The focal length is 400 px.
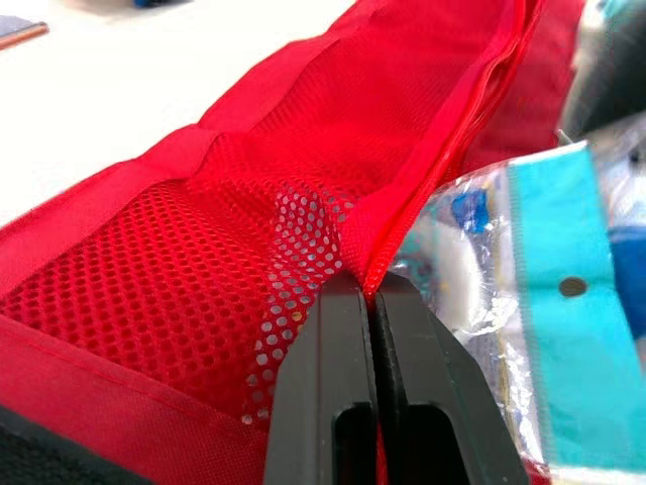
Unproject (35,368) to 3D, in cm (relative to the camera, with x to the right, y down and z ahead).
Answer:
(-6.5, 2.7, 8.7)

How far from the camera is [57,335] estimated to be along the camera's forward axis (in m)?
0.094

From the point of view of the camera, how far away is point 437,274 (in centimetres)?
10.3

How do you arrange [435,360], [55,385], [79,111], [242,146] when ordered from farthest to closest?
[79,111], [242,146], [55,385], [435,360]

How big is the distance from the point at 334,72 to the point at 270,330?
0.147 metres

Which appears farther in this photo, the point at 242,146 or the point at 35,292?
the point at 242,146

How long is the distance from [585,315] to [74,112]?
0.851 feet

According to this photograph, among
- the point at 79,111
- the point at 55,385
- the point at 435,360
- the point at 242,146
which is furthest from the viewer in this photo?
the point at 79,111

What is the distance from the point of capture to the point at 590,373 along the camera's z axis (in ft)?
0.267

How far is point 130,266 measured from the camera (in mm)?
109

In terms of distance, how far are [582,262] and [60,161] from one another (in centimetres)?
21.5

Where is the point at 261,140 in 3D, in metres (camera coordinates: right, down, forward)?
(-0.027, -0.044, 0.164)

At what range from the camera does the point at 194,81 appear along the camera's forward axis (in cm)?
24.4

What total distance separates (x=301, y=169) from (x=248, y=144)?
0.030 m

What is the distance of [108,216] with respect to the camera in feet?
0.412

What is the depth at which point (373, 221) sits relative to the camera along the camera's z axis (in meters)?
0.096

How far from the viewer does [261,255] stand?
119 mm

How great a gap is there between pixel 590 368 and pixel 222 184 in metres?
0.120

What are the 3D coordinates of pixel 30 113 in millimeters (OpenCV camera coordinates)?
(-169, -76, 222)

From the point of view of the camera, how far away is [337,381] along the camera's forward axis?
59mm

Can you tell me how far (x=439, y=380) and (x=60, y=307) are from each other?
93 mm

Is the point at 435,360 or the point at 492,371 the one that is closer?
the point at 435,360

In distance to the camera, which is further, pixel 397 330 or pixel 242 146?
pixel 242 146
